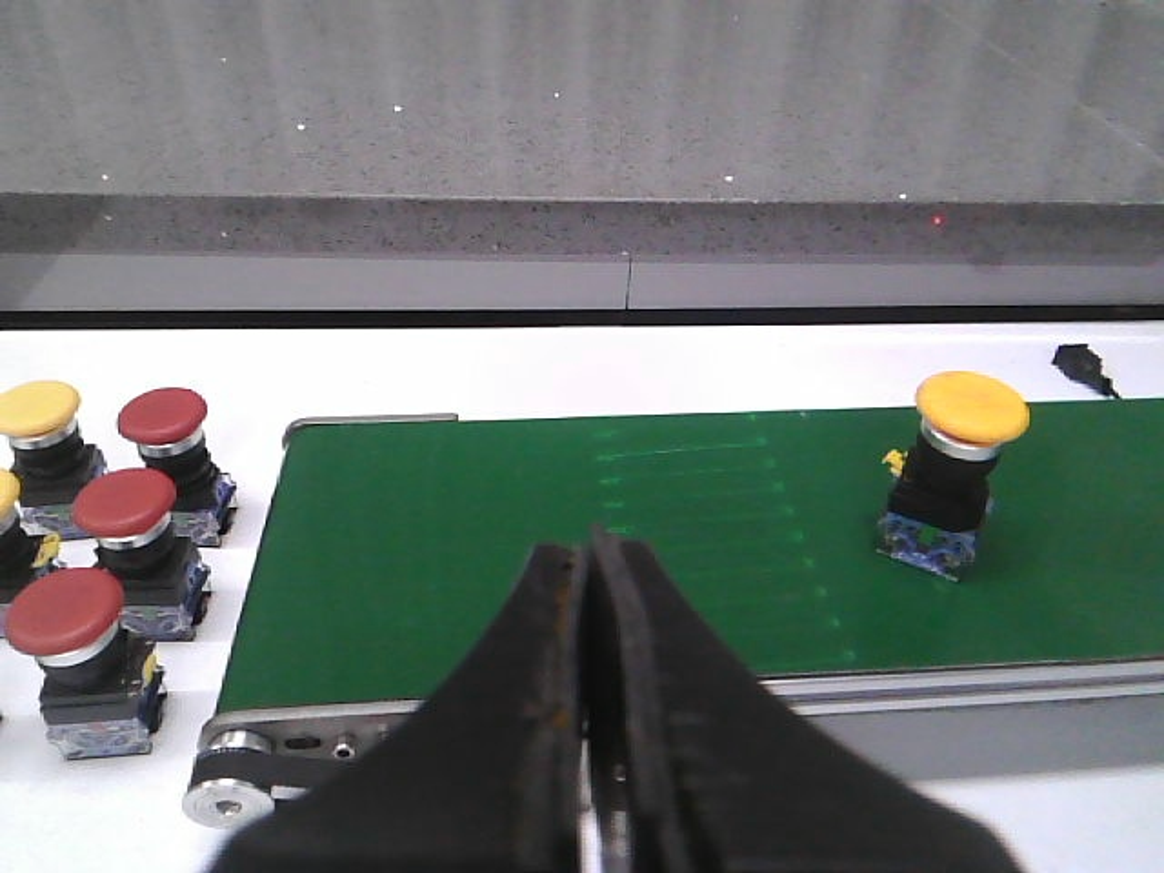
How wide should I open the fingers to get around the yellow button at (972, 408)?
A) 25 mm
B) 39 mm
C) 16 mm
Answer:
B
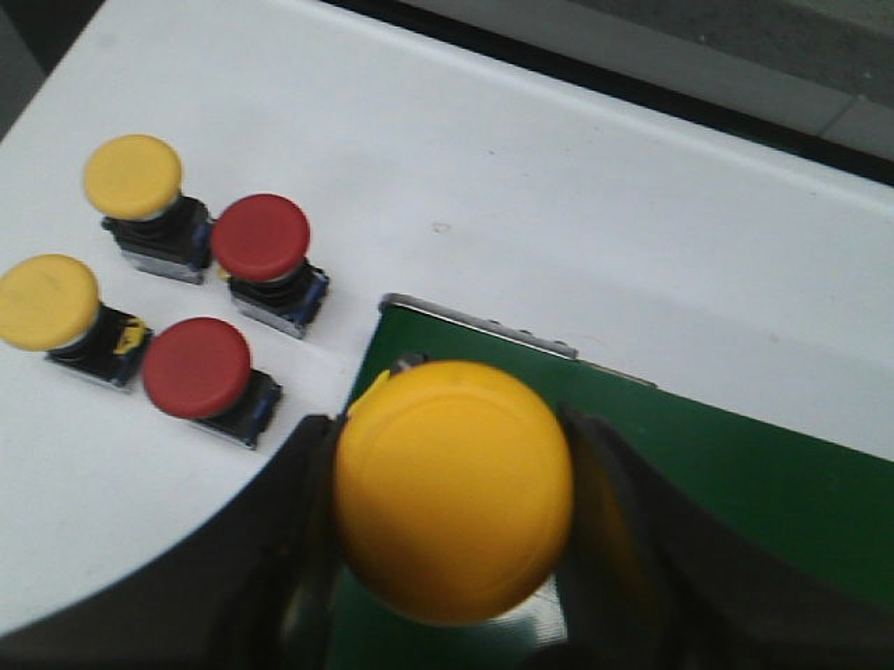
How wide should I open the fingers to get around the red cap at (197, 369)?
A) 72 mm
B) 142 mm
C) 37 mm
D) 19 mm
Answer:
C
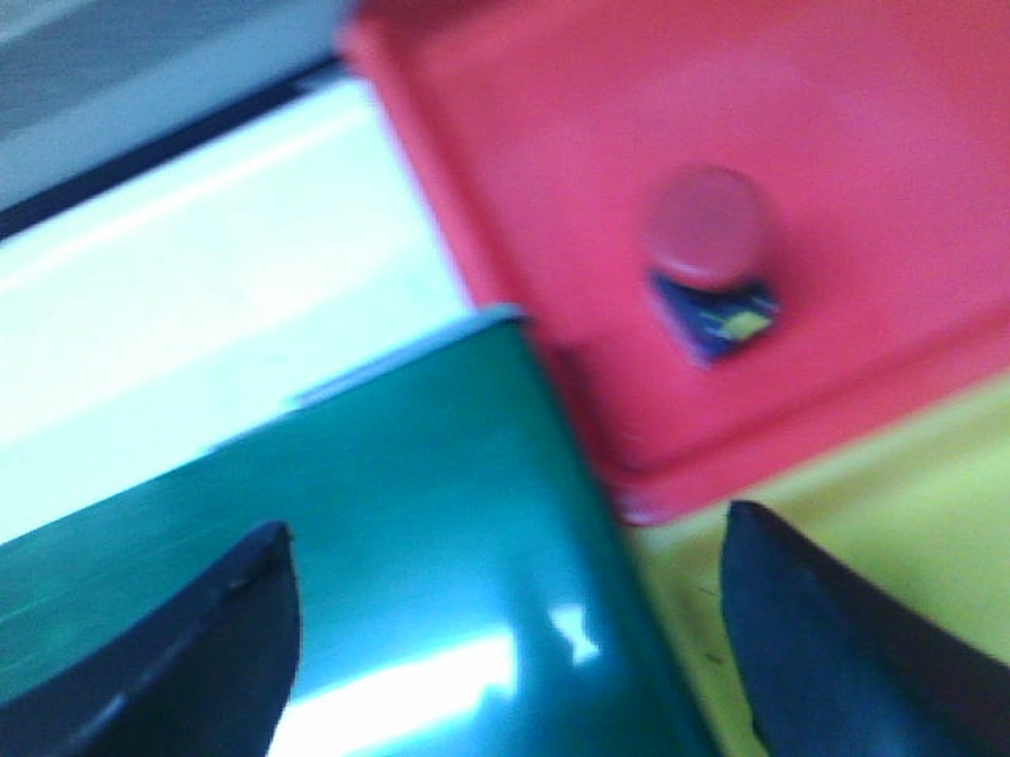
How wide should I open the fingers to get around the red button?
A) 22 mm
B) 58 mm
C) 95 mm
D) 36 mm
Answer:
D
